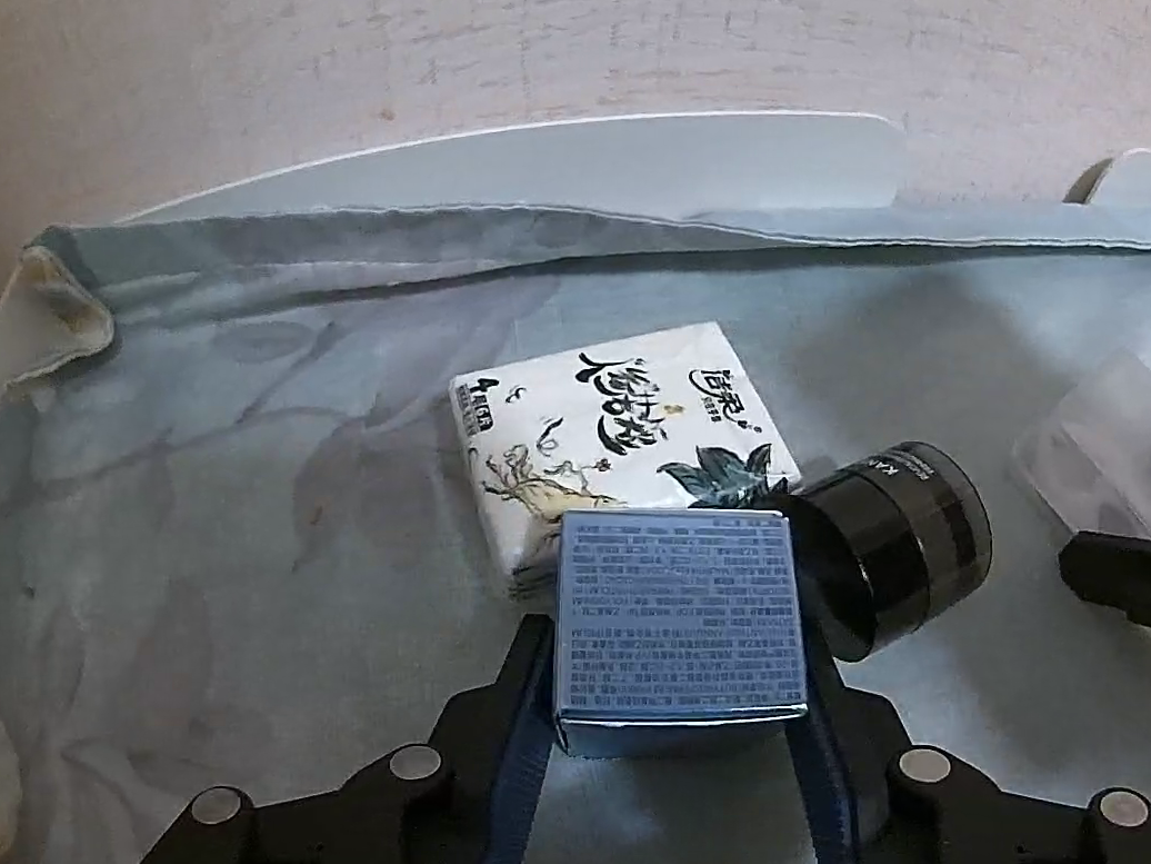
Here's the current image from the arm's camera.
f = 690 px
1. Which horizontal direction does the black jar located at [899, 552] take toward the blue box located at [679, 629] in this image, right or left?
left
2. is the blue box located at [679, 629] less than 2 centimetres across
no
